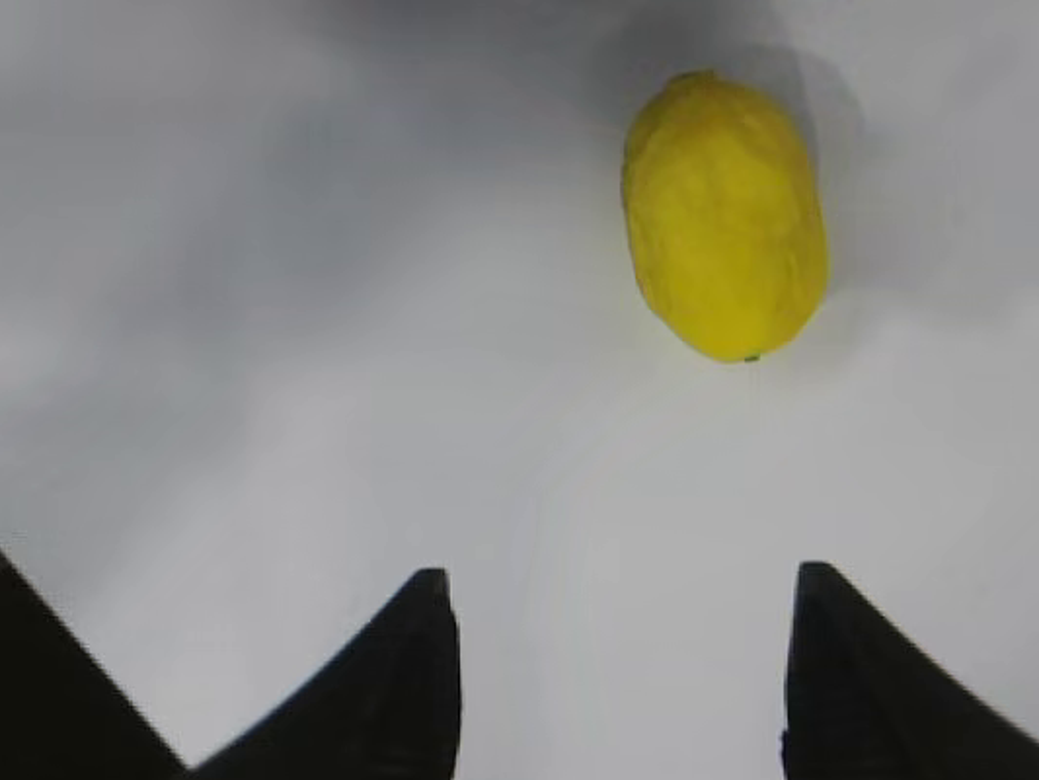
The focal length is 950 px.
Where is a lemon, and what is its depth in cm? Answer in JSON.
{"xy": [722, 194], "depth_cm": 22.1}
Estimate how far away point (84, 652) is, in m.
0.290
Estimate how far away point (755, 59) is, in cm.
26.2
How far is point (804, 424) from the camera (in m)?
0.267
